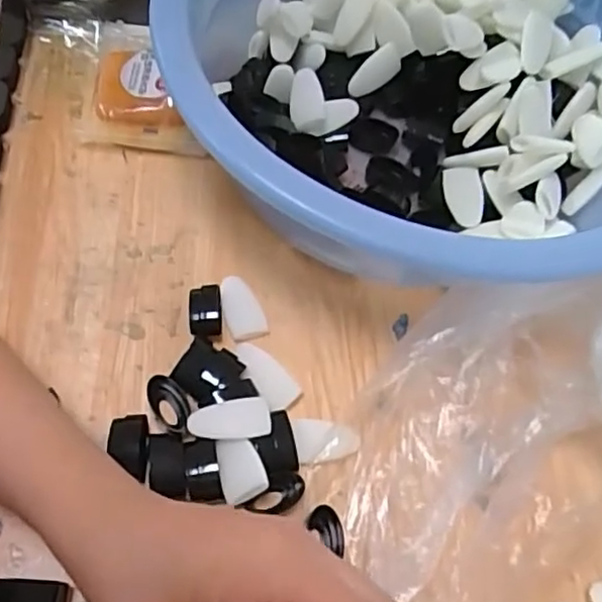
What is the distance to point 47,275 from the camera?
1.275 ft

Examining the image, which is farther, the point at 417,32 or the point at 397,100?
the point at 397,100

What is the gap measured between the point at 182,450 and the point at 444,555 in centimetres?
14.4

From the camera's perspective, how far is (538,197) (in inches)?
17.80

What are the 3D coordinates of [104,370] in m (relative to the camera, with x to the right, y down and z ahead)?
(-0.116, 0.040, 0.369)

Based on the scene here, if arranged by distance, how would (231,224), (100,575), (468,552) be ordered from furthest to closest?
1. (231,224)
2. (468,552)
3. (100,575)

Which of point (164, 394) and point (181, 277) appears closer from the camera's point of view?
point (164, 394)

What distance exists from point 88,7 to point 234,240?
23.1cm

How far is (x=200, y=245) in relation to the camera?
42.4 centimetres

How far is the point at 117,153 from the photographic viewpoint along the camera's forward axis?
0.448m

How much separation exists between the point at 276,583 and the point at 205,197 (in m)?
0.297

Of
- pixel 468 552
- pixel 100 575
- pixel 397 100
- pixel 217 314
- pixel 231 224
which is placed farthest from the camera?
pixel 397 100

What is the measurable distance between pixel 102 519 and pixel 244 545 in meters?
0.054

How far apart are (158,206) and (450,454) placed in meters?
0.239

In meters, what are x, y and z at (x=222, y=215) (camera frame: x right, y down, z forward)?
(-0.055, -0.059, 0.441)

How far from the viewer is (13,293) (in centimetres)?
37.8

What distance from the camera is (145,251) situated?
0.413m

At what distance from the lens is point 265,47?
49.4 cm

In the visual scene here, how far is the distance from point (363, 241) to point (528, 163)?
18.6cm

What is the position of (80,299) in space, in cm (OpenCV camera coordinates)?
(-13.6, -0.1, 38.6)

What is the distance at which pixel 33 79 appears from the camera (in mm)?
474

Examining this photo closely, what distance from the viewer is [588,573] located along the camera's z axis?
37.2cm
